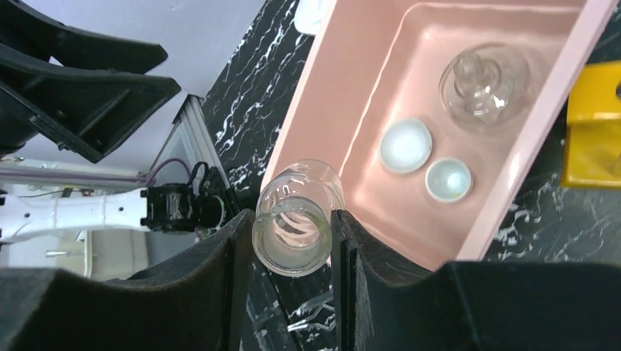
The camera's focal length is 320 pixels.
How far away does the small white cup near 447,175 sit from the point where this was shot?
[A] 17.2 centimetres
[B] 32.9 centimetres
B
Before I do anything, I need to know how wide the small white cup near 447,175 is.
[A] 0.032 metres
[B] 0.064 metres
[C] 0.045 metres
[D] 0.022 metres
C
